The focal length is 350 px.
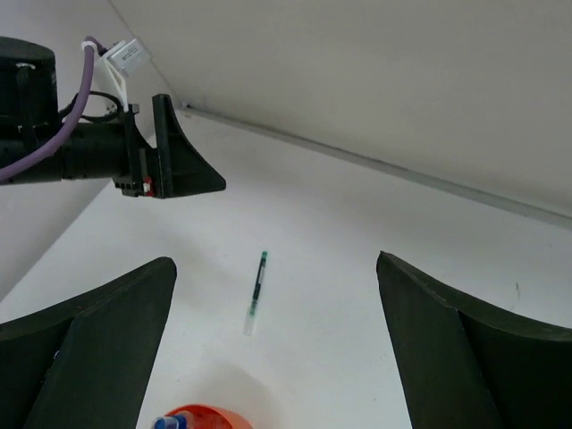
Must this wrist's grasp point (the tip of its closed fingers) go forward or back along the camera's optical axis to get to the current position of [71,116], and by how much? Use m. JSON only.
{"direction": "forward", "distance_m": 0.152}

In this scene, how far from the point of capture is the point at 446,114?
20.13 inches

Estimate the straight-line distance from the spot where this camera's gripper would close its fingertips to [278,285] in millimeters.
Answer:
445

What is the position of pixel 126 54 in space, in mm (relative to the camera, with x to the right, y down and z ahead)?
(-160, -161, 348)

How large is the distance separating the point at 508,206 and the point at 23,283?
93.5 cm

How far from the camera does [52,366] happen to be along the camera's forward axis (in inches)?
2.87

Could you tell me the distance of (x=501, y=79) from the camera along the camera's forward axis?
1.390 feet

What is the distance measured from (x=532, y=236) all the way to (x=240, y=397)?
1.607 feet

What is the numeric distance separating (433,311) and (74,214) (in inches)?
35.90

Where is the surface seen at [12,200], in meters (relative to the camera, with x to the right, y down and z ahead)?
(-0.567, -0.034, 0.720)

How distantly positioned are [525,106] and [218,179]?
0.39 metres

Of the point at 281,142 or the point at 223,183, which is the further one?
the point at 281,142

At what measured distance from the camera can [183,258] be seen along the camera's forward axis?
661 mm

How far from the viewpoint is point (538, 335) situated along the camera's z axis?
0.06m

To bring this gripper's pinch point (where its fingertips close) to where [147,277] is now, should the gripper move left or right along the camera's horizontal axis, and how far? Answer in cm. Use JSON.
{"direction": "left", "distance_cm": 4.3}

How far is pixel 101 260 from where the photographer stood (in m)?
0.71

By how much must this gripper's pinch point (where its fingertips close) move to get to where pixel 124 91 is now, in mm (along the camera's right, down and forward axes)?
(-159, -145, 203)

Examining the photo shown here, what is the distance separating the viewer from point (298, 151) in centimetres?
72.5

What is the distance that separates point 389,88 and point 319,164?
209 mm

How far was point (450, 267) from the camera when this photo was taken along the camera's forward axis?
0.53 meters

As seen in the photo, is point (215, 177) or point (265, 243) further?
point (265, 243)

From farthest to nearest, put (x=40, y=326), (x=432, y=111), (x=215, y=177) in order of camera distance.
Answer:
(x=432, y=111) → (x=215, y=177) → (x=40, y=326)

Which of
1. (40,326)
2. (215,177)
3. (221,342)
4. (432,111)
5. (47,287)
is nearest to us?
(40,326)

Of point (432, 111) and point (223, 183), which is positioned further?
point (432, 111)

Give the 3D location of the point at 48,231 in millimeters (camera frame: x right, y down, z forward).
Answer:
(-545, 34, 797)

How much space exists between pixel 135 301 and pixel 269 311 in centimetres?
47.0

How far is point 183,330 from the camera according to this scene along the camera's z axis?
1.924 ft
